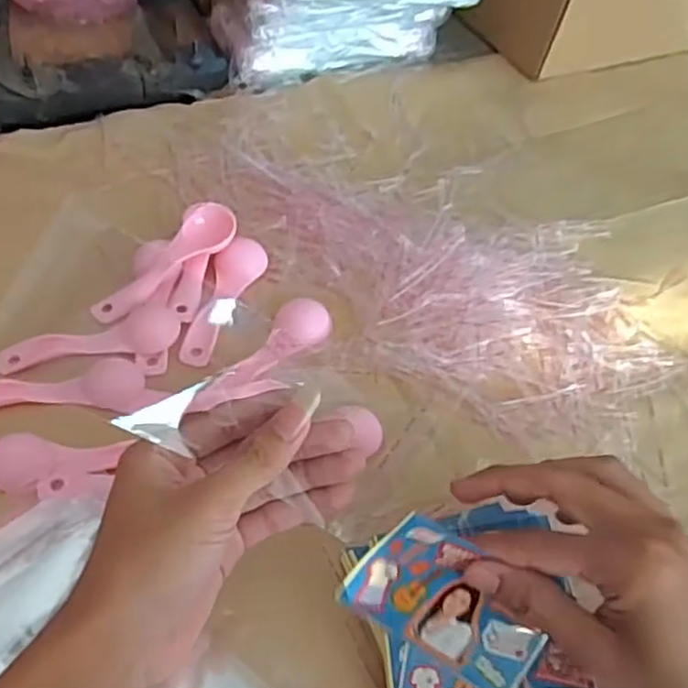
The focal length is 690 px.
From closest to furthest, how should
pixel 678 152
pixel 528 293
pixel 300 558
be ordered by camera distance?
pixel 300 558 → pixel 528 293 → pixel 678 152

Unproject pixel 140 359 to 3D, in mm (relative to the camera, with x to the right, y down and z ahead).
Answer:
(-127, 10, 418)

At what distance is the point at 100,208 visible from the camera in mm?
519

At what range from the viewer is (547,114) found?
68.2 cm

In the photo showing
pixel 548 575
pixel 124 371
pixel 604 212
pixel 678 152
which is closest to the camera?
pixel 548 575

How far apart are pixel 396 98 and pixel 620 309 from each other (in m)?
0.278

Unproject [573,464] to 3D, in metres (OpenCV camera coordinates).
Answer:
(0.100, 0.056, 0.324)

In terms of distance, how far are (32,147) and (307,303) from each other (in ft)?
0.910

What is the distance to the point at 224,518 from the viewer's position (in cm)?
26.2

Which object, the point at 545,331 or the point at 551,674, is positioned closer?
the point at 551,674

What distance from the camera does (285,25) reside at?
642 millimetres

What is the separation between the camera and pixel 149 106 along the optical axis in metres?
0.610

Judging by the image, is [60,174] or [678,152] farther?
[678,152]

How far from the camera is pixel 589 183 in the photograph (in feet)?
1.992

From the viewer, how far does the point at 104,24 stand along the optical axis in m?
0.685

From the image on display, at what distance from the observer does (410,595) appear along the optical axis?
0.314 m

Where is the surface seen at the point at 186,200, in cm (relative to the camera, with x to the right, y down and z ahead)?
(-12.0, -10.5, 52.7)

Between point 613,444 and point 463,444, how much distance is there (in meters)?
0.090

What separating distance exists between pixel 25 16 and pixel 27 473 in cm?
49.6

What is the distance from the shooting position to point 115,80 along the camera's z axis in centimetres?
59.8

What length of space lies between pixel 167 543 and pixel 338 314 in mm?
239

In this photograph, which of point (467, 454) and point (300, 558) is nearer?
point (300, 558)

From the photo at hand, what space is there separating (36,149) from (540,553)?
1.588 feet
